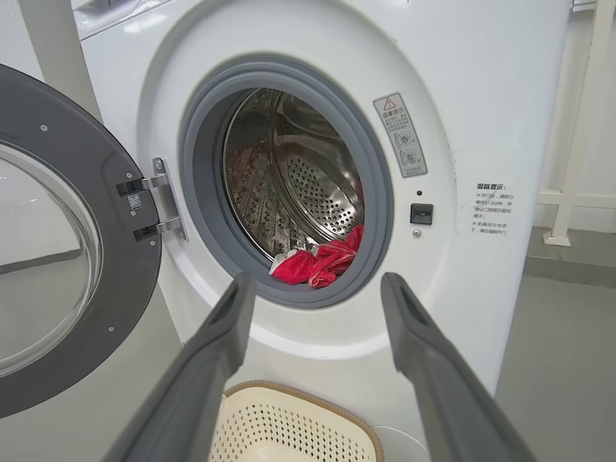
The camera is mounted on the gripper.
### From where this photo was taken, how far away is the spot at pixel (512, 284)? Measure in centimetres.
29.9 centimetres or so.

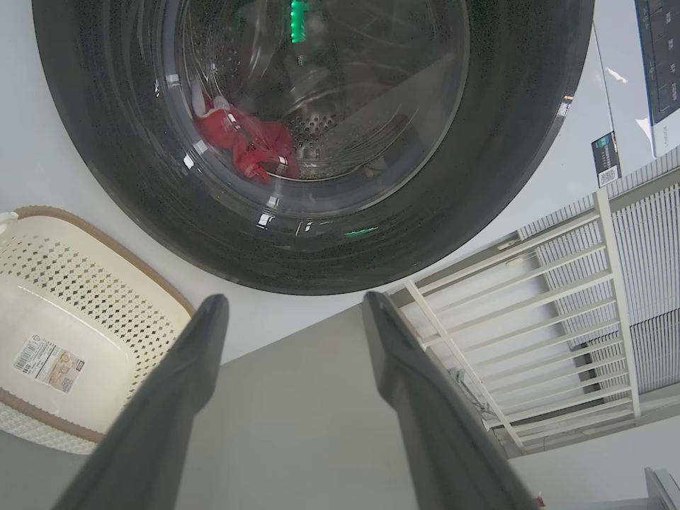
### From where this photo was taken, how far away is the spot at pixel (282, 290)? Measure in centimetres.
46.4 centimetres or so.

